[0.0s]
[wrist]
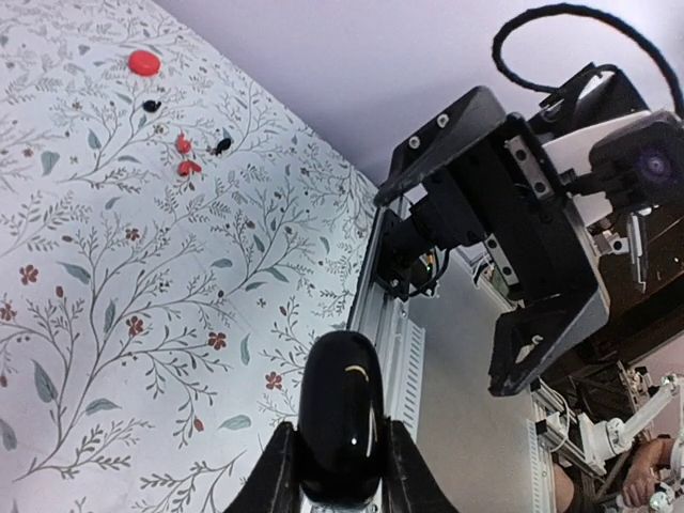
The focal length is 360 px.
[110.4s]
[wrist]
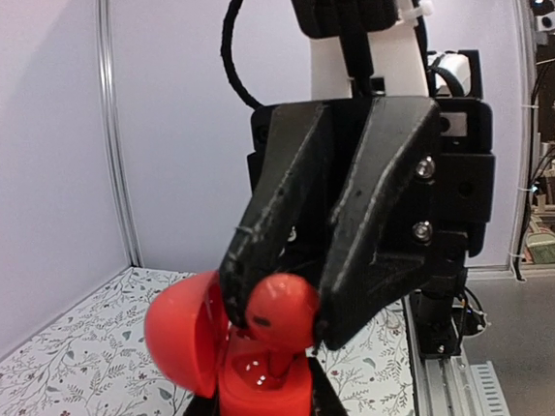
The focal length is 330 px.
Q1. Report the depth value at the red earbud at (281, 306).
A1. I'd say 57 millimeters.

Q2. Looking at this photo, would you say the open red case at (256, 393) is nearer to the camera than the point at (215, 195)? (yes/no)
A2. yes

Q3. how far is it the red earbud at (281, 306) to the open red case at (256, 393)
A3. About 20 millimeters.

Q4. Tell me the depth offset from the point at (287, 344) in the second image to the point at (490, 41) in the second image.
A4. The point at (490, 41) in the second image sits 484 millimeters further back.

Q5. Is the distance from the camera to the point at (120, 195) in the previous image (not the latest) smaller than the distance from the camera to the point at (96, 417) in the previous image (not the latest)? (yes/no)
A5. no

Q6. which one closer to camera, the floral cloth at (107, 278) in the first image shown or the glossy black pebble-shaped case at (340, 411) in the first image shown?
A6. The glossy black pebble-shaped case is the nearer one.

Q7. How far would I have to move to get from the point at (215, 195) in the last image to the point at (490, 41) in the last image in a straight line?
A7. I'd say 736 millimeters.

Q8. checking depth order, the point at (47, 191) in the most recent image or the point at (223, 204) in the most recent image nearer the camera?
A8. Going with the point at (47, 191) in the most recent image.

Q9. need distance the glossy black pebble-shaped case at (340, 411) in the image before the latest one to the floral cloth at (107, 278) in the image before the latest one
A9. I'd say 256 millimeters.

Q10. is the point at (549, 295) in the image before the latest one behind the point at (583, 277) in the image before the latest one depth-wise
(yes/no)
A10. yes

